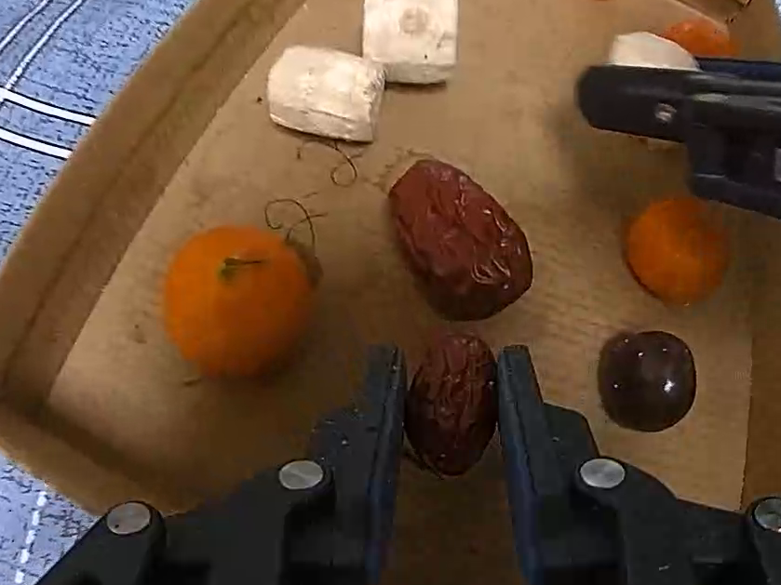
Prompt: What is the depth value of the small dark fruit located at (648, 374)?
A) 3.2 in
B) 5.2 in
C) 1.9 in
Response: B

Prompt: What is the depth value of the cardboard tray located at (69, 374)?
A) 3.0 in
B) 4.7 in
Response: B

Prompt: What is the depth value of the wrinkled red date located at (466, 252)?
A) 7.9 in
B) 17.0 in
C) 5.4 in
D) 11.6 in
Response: C

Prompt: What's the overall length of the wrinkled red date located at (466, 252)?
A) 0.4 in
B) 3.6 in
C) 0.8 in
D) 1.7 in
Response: D

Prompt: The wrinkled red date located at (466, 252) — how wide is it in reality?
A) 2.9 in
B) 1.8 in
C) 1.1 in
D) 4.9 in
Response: C

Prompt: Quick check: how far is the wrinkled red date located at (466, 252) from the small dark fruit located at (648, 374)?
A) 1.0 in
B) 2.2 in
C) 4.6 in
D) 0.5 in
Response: B

